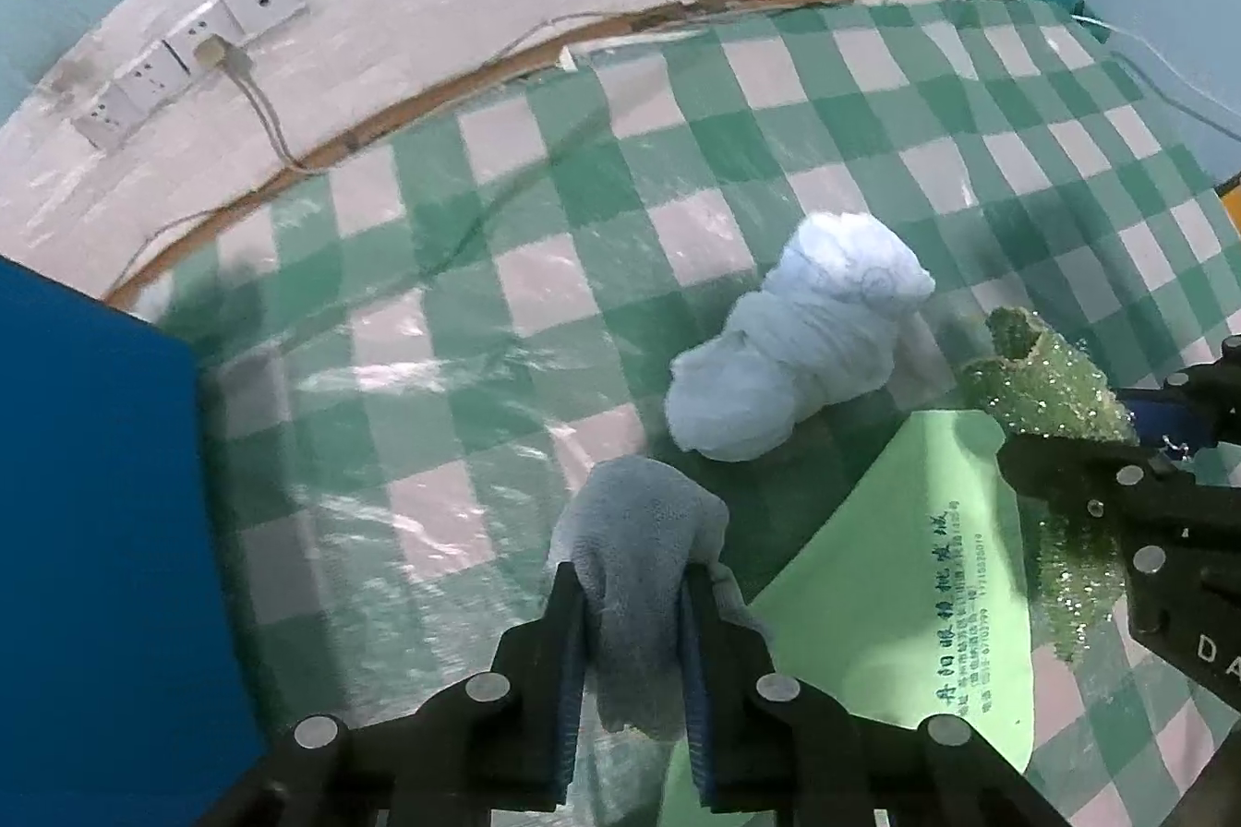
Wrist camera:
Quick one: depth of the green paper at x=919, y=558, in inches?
approximately 6.6in

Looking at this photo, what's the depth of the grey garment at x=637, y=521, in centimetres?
approximately 11.3cm

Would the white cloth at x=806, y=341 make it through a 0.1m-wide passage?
yes

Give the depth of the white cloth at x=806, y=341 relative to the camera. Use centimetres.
approximately 14.9cm

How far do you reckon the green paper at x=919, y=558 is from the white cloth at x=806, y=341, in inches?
approximately 3.3in

